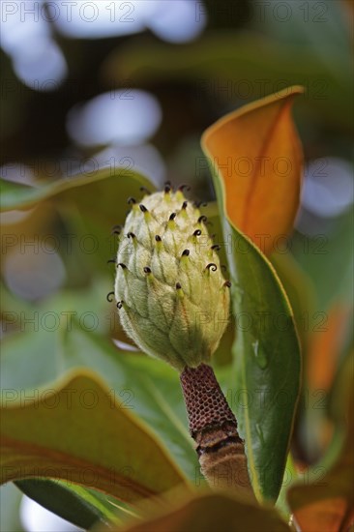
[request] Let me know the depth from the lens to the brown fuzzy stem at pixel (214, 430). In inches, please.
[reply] 14.4 inches
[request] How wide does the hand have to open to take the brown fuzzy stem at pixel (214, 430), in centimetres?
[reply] 1.3 centimetres
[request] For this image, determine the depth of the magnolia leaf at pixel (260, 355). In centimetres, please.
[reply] 40.4 centimetres
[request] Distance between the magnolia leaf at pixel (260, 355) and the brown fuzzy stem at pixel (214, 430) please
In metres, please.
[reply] 0.046 metres
